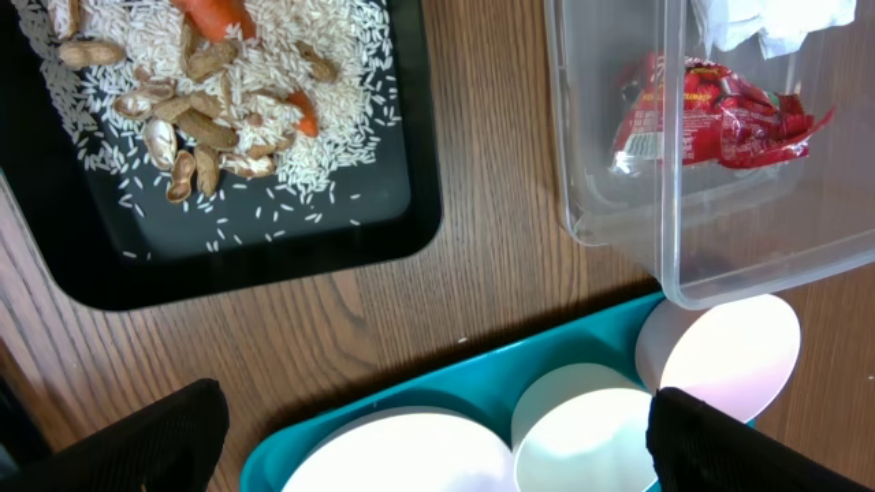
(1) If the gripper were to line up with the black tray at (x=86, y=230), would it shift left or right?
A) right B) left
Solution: B) left
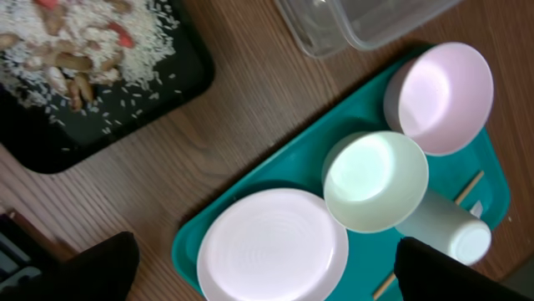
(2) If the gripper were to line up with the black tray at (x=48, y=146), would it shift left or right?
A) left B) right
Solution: A) left
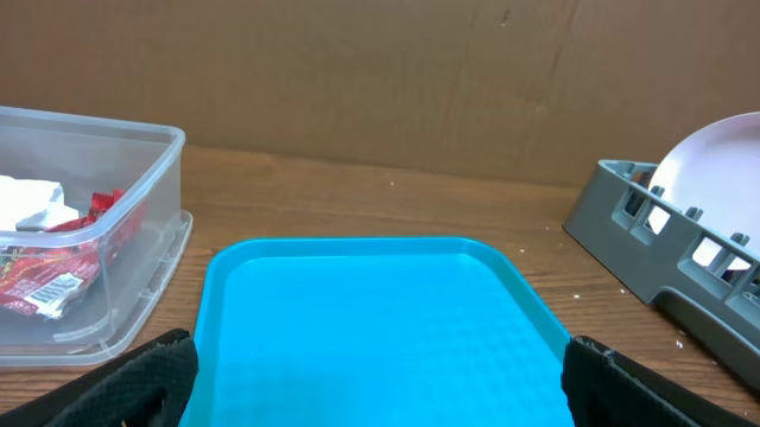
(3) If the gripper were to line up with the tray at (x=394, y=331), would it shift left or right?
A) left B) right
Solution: B) right
